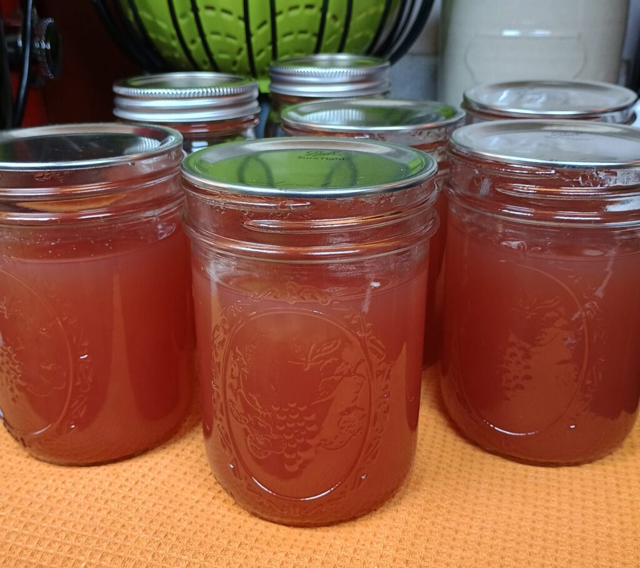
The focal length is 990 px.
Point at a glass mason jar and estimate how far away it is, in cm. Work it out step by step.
Location: (310, 320)
Edges: (310, 137), (310, 522)
Span in the image = 522 - 137 = 385 px
True span ≈ 10.2 cm
Depth = focal length · true span / span in the image = 990 · 10.2 / 385 = 26.2 cm
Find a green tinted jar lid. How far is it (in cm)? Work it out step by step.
Location: (309, 167)
Edges: (182, 167), (435, 167)
Span in the image = 435 - 182 = 253 px
True span ≈ 6.8 cm
Depth = focal length · true span / span in the image = 990 · 6.8 / 253 = 26.6 cm
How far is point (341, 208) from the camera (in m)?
0.242
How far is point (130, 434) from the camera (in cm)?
29.9
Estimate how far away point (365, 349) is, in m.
0.260
